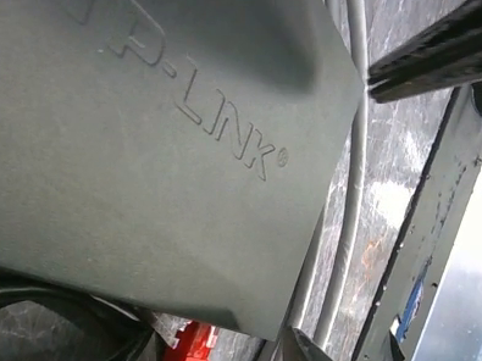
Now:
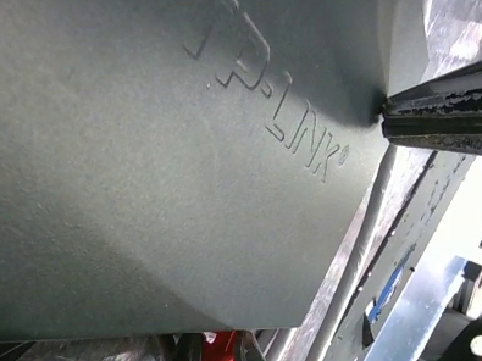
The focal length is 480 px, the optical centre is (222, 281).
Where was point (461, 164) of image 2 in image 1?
[464, 175]
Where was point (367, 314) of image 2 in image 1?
[394, 332]
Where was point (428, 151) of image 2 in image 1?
[421, 159]
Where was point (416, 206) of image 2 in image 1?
[422, 219]
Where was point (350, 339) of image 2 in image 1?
[380, 359]
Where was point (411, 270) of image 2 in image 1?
[435, 285]
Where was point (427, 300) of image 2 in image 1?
[468, 324]
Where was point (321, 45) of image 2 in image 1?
[234, 29]
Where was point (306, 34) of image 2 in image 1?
[216, 18]
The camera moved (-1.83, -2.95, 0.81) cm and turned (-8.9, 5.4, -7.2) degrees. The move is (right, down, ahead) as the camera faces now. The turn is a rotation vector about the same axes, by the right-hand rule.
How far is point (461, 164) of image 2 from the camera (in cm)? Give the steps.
Same point in image 1: (464, 175)
Lens distortion: small
With the camera's turn undone = (464, 175) rotated by (8.9, -5.4, 7.2) degrees = (434, 129)
Shift in y = 129 − 164 = -35 px
Pixels from centre = 129 − 281 = -152 px
Depth = (focal length × move down − pixels from centre × move ahead) / shift = (480 × (-2.95) − (-152) × 0.81) / (-35) = (-1416 − (-123.12)) / (-35) = -1292.88 / (-35) = 36.9 cm
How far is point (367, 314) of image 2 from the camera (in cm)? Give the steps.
Same point in image 1: (394, 332)
Lens distortion: small
With the camera's turn undone = (394, 332) rotated by (8.9, -5.4, 7.2) degrees = (341, 275)
Shift in y = 275 − 314 = -39 px
Pixels from centre = 275 − 281 = -6 px
Depth = (focal length × move down − pixels from centre × move ahead) / shift = (480 × (-2.95) − (-6) × 0.81) / (-39) = (-1416 − (-4.86)) / (-39) = -1411.14 / (-39) = 36.2 cm
